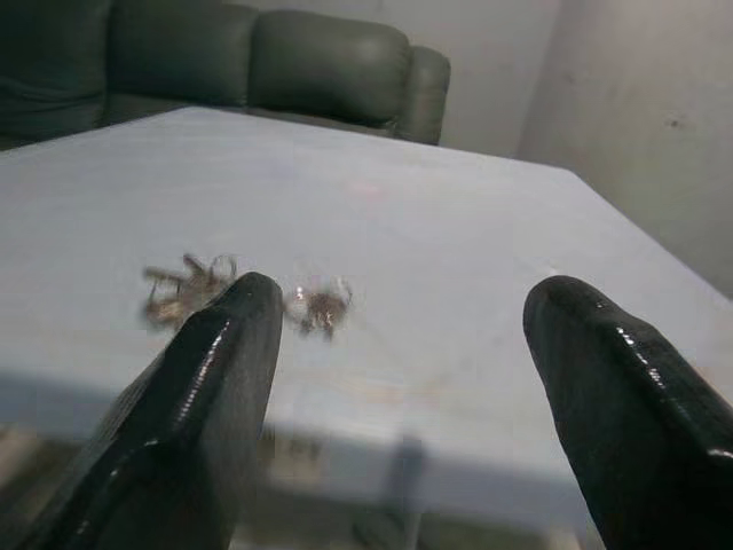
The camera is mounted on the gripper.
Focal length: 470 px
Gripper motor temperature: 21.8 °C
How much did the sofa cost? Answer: Can't tell from the photo
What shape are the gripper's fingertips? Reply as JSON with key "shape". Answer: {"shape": "rounded"}
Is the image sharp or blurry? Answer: Somewhat blurry
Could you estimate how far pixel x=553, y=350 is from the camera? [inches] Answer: Roughly 3.6 in.
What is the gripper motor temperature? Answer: The gripper motor temperature is 21.8 °C.
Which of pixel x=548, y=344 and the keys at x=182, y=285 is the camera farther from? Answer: The farther one is the keys at x=182, y=285.
